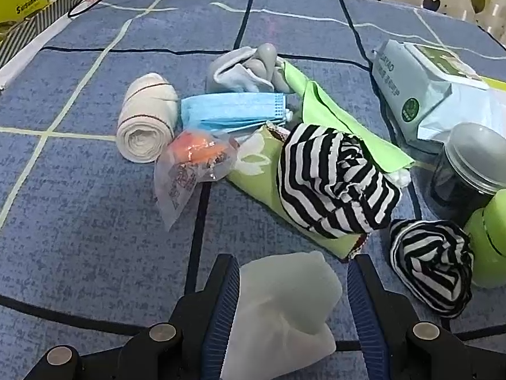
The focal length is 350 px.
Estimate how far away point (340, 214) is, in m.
0.20
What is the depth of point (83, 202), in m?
0.23
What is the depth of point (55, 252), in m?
0.20
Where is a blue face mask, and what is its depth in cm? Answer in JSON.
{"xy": [217, 111], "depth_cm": 26.7}
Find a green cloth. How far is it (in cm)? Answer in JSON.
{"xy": [319, 109], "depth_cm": 25.6}
